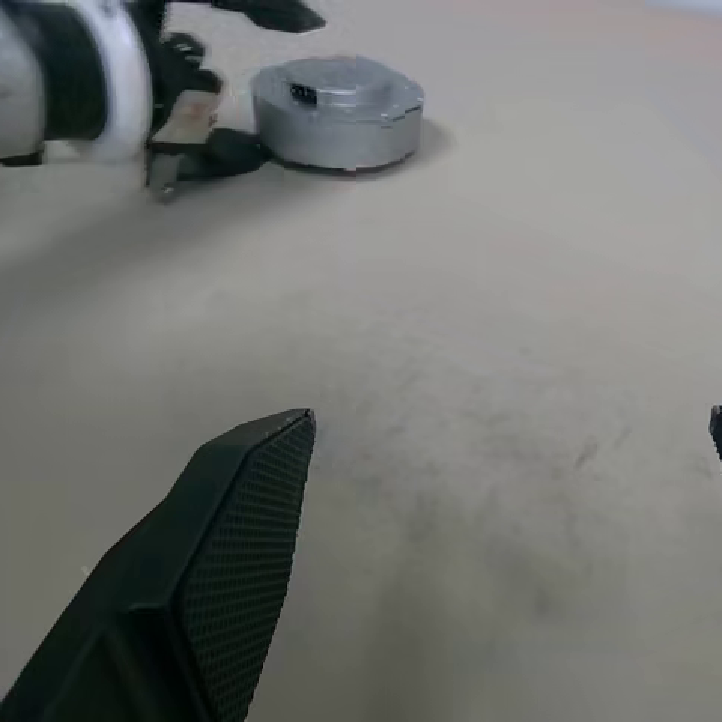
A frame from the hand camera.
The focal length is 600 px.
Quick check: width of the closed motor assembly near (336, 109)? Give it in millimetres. around 86 mm
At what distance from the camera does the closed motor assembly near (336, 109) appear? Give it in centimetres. around 28.9 cm
